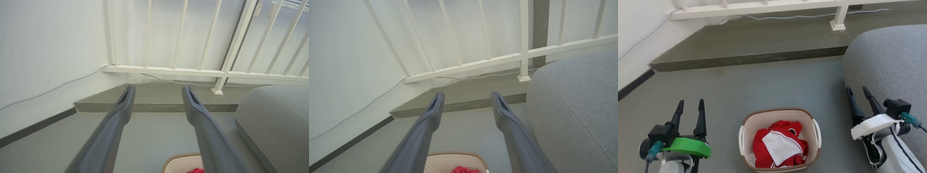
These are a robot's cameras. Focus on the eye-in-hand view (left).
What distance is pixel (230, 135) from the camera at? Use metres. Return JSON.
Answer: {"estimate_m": 0.638}
